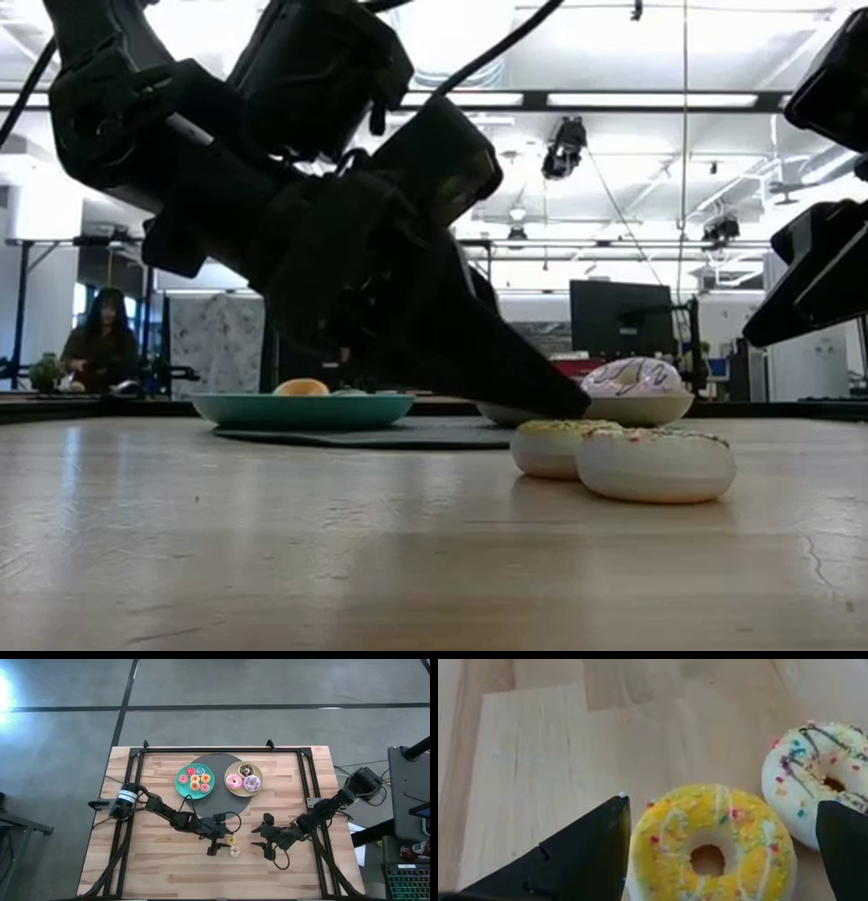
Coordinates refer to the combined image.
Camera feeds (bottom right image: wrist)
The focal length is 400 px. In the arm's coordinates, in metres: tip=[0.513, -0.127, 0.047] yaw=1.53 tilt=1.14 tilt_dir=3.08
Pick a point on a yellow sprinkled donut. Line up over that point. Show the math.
Yellow sprinkled donut: at (709, 864)
Going straight down, the gripper lands at: (728, 831)
Error right in the image ≈ -0.005 m
Error up in the image ≈ -0.005 m
Image right, in the arm's axes = (cos(yaw), sin(yaw)) = (cos(1.53), sin(1.53)) = (0.041, 0.999)
Image up, in the arm's axes = (-sin(yaw), cos(yaw)) = (-0.999, 0.041)
Move = error right × image right + error up × image up = -0.005 × (0.041, 0.999) + (-0.005) × (-0.999, 0.041) = (0.005, -0.005) m
New position = tip + move = (0.513, -0.127) + (0.005, -0.005) = (0.518, -0.132) m
Length of the move = √(0.005² + (-0.005)²) = 0.007 m
Lined up to begin with (within 0.02 m)? 0.007 < 0.02, so yes
